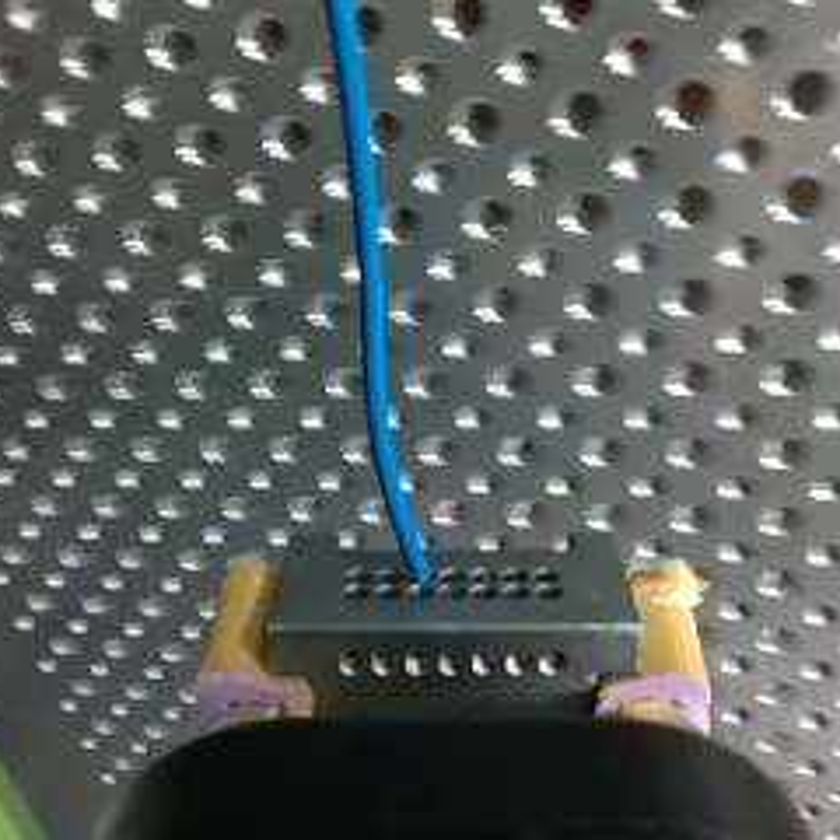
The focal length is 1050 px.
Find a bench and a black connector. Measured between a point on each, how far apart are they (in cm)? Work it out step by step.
Bench: at (834, 351), depth ≈ 21.8 cm
Black connector: at (449, 638), depth ≈ 11.4 cm
Offset in the image plane ≈ 9.0 cm
Depth offset = 21.8 − 11.4 = 10.4 cm
Total distance = √(offset in the image plane² + depth offset²) = √(9.0² + 10.4²) = 13.8 cm
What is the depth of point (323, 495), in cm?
27.5
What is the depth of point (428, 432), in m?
0.254
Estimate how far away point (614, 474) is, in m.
0.249
